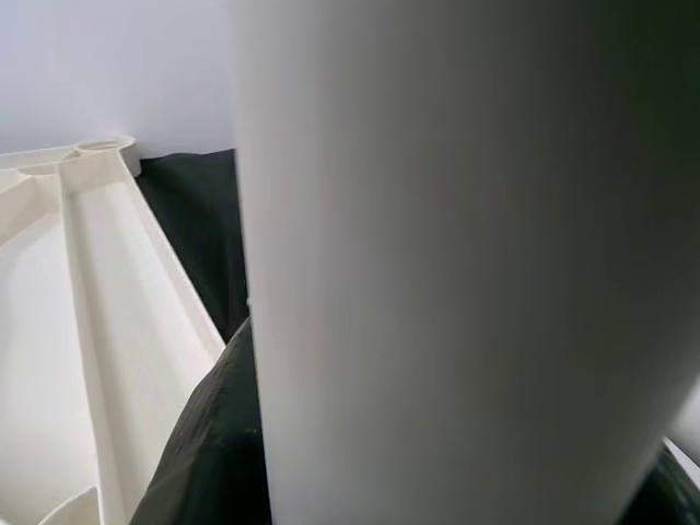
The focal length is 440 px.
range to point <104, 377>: 178 millimeters
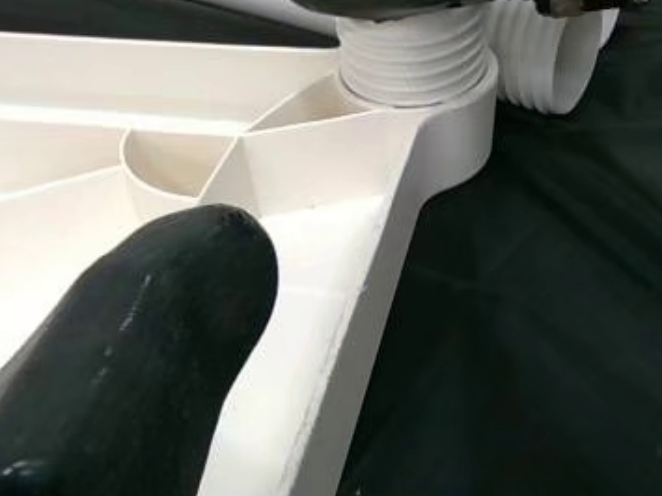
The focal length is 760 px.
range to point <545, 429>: 184 millimeters
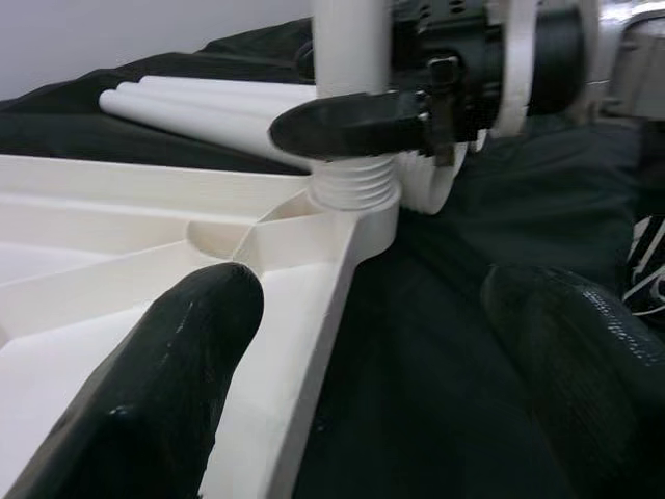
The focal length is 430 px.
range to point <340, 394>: 184 millimeters
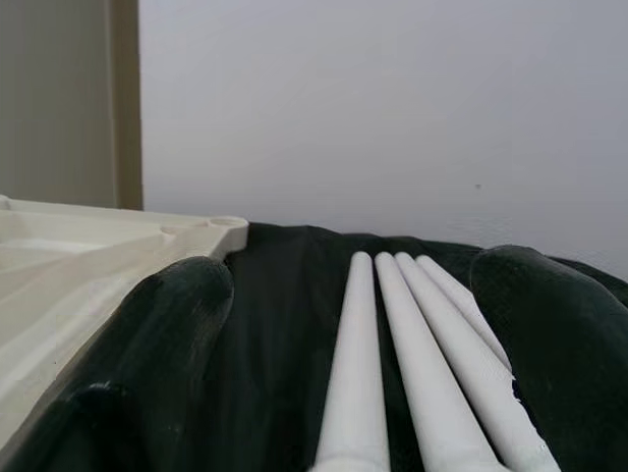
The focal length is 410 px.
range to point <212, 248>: 466 millimeters
